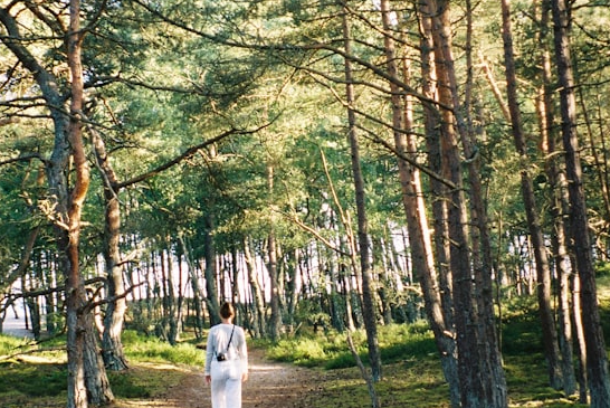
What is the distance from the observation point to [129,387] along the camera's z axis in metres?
16.5

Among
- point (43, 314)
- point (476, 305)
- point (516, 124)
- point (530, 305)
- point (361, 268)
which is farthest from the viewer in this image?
point (43, 314)

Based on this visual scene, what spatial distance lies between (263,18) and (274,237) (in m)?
19.9

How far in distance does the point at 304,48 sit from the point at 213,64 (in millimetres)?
3274

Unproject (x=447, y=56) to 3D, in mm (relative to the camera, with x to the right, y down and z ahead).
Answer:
(1867, -1965, 9582)

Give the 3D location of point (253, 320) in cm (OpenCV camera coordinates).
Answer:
(-369, 806, 4928)

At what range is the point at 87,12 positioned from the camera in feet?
43.2

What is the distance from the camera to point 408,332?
89.4 ft

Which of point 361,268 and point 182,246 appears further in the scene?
point 182,246

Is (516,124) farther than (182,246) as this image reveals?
No

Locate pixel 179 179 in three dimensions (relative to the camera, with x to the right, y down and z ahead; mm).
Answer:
(-5283, -1035, 29162)

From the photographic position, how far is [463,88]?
17252 millimetres

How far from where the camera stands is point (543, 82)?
13916mm

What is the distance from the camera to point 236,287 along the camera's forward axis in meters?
46.2

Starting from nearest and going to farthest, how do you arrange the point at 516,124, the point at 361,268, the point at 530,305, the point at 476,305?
the point at 476,305 < the point at 516,124 < the point at 361,268 < the point at 530,305

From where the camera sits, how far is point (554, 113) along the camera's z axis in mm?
16259

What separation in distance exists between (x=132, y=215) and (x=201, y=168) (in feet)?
68.6

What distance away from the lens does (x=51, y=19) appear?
544 inches

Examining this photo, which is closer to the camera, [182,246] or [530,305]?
[530,305]

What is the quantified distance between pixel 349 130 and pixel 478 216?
10.1m

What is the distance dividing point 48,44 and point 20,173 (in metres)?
9.10

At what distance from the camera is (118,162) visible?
2435 cm

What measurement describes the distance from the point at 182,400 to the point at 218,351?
6.24 m
